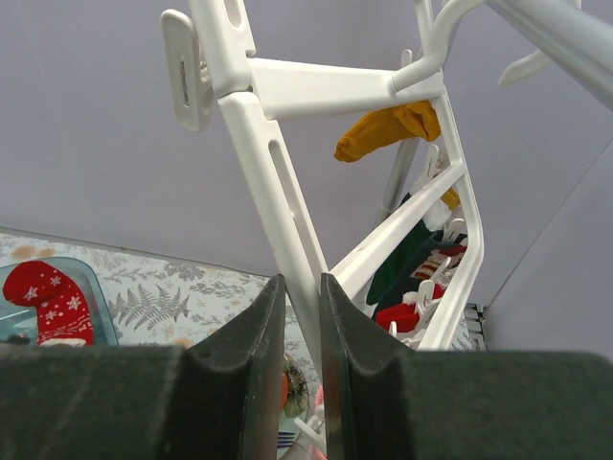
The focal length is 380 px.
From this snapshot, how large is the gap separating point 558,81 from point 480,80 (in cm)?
9.7

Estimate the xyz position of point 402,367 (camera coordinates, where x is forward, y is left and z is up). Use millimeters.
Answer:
(33, -8, -12)

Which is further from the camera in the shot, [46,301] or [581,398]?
[46,301]

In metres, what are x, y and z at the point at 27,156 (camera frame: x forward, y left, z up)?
(0.659, 0.496, 0.137)

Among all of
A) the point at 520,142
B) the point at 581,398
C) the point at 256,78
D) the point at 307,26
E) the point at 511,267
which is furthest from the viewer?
the point at 511,267

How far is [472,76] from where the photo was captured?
0.49 metres

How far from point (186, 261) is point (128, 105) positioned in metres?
0.31

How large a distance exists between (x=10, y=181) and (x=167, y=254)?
12.37 inches

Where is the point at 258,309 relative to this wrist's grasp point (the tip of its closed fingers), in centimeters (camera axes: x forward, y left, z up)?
(-4.6, 1.2, -0.1)

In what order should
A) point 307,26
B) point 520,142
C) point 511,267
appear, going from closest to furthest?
point 307,26 → point 520,142 → point 511,267

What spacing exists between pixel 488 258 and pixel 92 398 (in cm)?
74.1

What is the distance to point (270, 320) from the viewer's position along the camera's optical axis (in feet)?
0.32

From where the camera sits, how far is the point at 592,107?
1.608ft

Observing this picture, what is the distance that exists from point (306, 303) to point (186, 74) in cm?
10.2

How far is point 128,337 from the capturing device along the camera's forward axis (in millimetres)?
616

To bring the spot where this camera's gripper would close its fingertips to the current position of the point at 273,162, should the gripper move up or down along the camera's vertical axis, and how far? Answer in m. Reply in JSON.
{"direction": "up", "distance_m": 0.046}

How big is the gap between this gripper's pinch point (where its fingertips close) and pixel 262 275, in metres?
0.61

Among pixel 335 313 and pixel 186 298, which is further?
pixel 186 298

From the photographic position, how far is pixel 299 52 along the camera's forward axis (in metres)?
0.49

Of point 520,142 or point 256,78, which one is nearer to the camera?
point 256,78

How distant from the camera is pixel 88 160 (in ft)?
2.12

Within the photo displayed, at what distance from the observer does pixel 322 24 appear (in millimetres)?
470

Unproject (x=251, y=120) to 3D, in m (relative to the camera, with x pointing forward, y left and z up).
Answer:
(0.135, 0.020, 0.041)

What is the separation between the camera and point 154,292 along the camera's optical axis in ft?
2.26

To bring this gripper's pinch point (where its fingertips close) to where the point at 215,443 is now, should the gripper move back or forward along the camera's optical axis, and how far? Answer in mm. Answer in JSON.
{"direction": "back", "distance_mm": 104}

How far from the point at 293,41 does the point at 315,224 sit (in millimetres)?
305

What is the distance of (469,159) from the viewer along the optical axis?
1.856 ft
